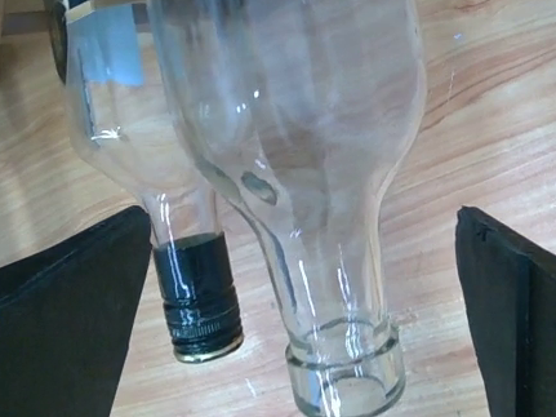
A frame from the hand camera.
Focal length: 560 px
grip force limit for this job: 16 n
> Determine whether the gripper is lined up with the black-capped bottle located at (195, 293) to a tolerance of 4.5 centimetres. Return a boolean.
false
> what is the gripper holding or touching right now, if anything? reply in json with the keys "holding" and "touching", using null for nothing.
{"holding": null, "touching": null}
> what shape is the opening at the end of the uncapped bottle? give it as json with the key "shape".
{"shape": "round"}
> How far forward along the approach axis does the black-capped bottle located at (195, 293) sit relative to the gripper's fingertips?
1.3 centimetres
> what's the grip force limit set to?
16 n
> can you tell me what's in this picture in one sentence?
two clear glass bottles, one with a black cap and one open, lie on a wood-grain surface between two dark gripper fingers.
